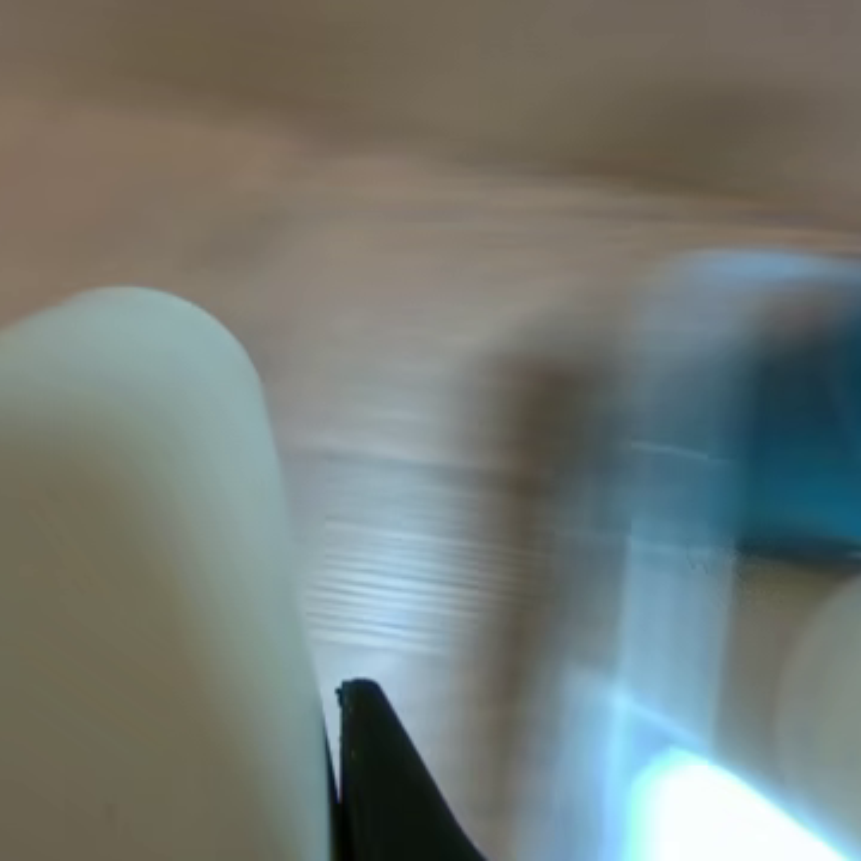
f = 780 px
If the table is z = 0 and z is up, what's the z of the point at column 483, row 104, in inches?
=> Its height is 1.2 inches.
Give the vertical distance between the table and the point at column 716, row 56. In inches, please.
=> Its height is 3.2 inches.
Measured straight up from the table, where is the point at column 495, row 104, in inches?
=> It's 1.3 inches up.
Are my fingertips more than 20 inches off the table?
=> Nope.
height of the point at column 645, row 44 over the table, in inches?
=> It's 3.2 inches up.
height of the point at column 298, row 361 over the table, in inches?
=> Its height is 0.0 inches.
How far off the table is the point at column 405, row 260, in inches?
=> Its height is 0.0 inches.
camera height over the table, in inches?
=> The camera is at 14.1 inches.
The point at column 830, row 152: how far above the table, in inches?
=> It's 1.8 inches up.
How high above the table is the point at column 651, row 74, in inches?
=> Its height is 2.6 inches.
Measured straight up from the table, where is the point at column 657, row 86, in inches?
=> It's 2.3 inches up.
